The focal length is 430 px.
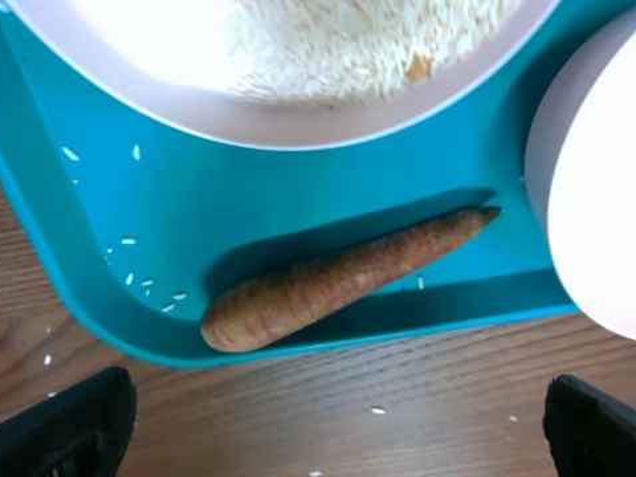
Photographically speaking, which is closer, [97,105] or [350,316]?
[97,105]

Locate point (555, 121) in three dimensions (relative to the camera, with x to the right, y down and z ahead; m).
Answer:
(0.073, -0.036, 0.128)

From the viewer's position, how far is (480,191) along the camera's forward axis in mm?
166

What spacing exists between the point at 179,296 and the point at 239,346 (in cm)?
3.8

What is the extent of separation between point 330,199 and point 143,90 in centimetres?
7.5

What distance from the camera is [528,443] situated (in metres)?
0.226

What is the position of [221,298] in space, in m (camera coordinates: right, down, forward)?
(-0.038, 0.024, 0.173)

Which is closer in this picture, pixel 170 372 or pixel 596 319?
pixel 596 319

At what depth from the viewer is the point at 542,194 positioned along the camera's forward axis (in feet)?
0.427

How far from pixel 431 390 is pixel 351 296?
0.083 meters

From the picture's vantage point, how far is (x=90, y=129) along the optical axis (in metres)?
0.161

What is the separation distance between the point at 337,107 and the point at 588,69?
0.078 meters

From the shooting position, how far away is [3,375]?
0.708 ft

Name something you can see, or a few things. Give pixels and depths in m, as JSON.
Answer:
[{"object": "round flat white plate", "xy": [313, 122], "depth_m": 0.146}]

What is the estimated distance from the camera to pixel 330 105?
14.9 cm

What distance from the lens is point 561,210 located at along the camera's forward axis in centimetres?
12.5

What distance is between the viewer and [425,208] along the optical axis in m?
0.169

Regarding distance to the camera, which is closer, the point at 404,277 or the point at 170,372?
the point at 404,277
